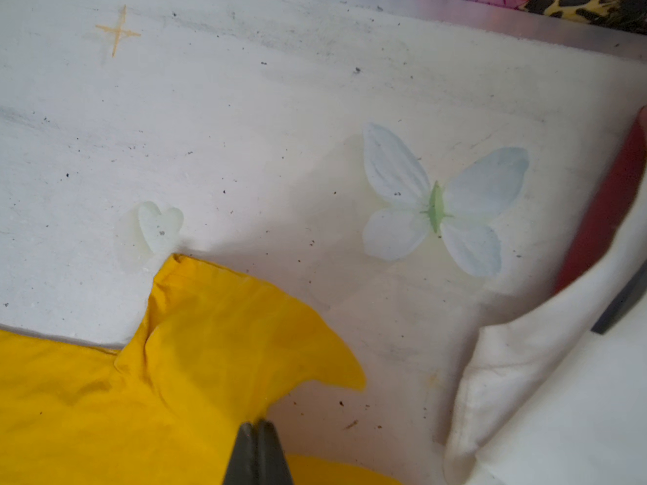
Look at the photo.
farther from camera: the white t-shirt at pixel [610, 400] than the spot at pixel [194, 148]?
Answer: no
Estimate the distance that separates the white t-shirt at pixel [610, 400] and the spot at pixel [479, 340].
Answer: Best guess: 5.6 cm.
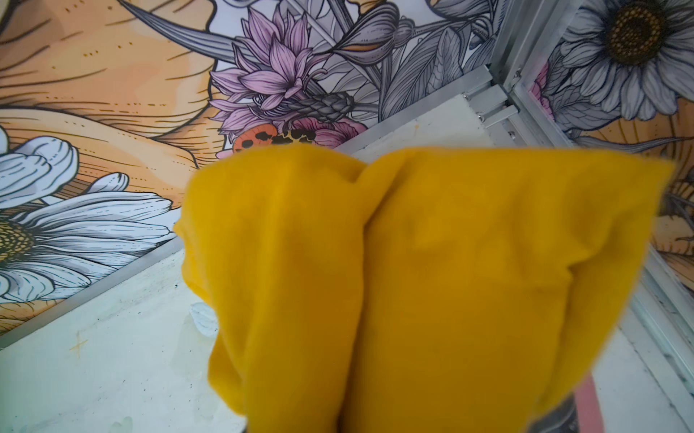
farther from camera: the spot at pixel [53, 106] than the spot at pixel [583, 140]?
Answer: no
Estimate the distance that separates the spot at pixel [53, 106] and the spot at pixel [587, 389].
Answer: Best guess: 40.7 cm.
